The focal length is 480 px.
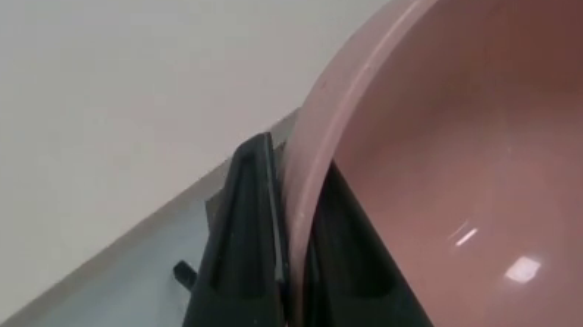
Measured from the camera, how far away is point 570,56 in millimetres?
150

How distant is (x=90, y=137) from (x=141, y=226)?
10.4 centimetres

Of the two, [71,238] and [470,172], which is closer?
[470,172]

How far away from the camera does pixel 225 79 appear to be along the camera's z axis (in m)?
0.47

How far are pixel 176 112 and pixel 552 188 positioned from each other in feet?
1.05

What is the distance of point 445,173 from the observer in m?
0.16

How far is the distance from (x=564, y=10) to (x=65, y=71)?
448 mm

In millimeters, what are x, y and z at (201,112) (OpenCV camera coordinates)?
(-81, -46, 423)

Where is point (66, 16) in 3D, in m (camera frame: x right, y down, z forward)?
(-0.275, -0.179, 0.565)

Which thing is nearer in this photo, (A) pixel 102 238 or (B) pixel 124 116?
(A) pixel 102 238

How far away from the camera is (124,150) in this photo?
377mm

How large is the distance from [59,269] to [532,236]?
0.852 ft

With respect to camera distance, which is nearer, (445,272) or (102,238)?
(445,272)

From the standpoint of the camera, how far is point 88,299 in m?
0.35

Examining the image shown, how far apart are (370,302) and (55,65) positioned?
0.49 metres

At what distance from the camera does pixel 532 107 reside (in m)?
0.16

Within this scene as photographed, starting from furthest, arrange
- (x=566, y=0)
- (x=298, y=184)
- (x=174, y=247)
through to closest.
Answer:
1. (x=174, y=247)
2. (x=566, y=0)
3. (x=298, y=184)

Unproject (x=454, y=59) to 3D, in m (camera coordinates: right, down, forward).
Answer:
(0.045, -0.029, 0.141)

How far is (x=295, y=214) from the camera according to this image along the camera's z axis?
8.6cm

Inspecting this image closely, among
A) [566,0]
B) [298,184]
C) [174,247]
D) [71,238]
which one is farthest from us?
[174,247]

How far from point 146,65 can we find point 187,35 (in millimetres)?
77

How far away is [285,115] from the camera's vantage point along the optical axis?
16.76 inches

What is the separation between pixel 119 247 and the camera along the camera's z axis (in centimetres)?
32.9
